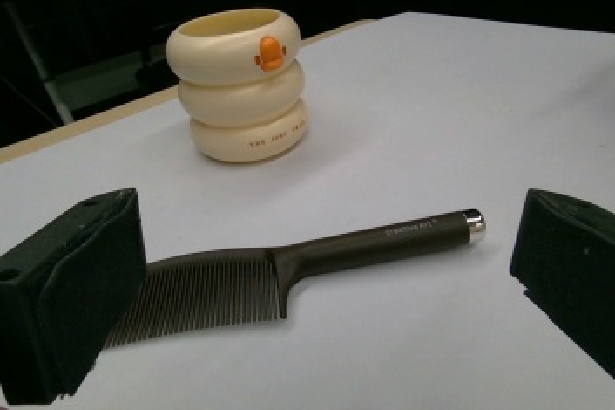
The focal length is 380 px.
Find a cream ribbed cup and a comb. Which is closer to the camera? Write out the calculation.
Cream ribbed cup: at (232, 47), depth ≈ 25.0 cm
Comb: at (215, 288), depth ≈ 19.9 cm
Comparison: 19.9 < 25.0
Closer: comb
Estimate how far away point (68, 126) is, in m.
0.463
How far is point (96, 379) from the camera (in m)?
0.172
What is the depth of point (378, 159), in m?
0.295
